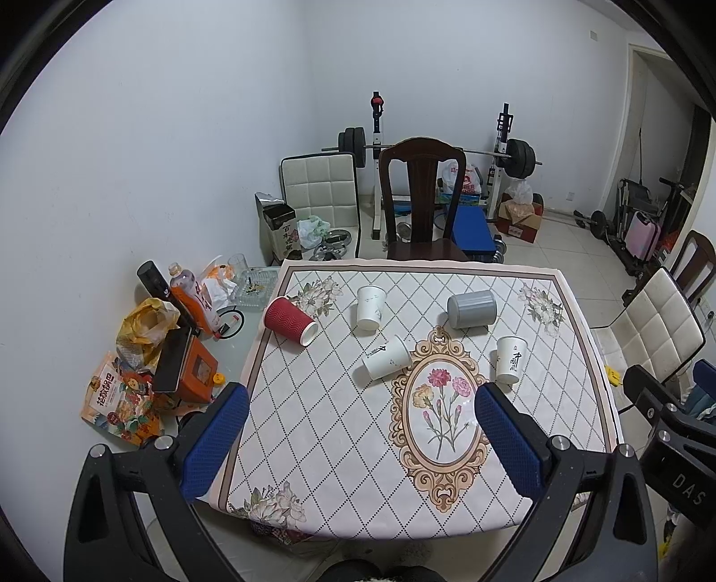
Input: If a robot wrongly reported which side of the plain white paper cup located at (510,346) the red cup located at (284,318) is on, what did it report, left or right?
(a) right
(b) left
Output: a
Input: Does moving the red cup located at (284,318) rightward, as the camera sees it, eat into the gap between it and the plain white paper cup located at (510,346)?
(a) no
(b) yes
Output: b
